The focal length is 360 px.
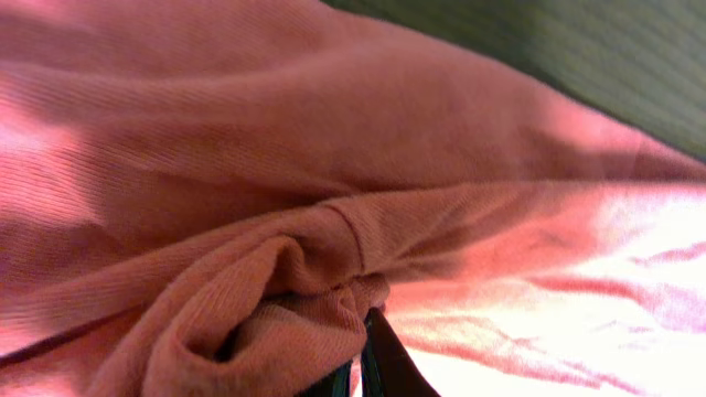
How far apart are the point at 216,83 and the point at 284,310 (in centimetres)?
5.3

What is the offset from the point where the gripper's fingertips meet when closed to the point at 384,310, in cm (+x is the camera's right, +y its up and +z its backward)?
(1.0, 0.1, -1.1)

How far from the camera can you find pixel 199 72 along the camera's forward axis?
8.3 cm

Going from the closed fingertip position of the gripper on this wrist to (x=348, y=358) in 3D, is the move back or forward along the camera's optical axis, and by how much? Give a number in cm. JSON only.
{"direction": "back", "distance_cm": 2.5}

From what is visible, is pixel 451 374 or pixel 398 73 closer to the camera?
pixel 398 73

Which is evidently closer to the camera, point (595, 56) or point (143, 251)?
point (143, 251)

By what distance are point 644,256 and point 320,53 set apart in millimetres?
131

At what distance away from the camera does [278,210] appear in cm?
9.1

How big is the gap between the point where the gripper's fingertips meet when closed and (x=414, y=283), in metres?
0.023

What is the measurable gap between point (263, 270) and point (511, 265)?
7.7 cm

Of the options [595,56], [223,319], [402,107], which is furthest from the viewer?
[595,56]

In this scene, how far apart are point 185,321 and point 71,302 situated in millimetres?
29

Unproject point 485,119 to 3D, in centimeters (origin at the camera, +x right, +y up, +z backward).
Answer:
(3.7, 2.2, -10.0)

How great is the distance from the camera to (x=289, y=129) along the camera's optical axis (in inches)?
3.36

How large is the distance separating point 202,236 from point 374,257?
0.137 feet

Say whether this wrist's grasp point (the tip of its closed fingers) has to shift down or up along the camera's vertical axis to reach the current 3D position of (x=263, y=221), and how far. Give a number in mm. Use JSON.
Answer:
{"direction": "up", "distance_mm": 28}

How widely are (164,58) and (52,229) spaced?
4.5 cm

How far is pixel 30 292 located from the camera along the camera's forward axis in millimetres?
76

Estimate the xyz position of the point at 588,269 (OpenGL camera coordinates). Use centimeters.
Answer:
(8.0, -2.4, -12.1)

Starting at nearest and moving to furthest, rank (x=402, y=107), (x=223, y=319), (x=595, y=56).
(x=223, y=319), (x=402, y=107), (x=595, y=56)

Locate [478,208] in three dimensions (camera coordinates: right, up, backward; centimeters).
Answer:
(3.5, -0.3, -10.1)

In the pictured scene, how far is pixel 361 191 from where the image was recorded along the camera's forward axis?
9.6 cm

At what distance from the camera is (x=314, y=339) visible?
7.2 cm

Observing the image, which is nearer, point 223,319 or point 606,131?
point 223,319

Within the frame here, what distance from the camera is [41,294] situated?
7.5 centimetres

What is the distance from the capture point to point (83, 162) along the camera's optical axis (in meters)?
0.073

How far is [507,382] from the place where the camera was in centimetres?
12.7
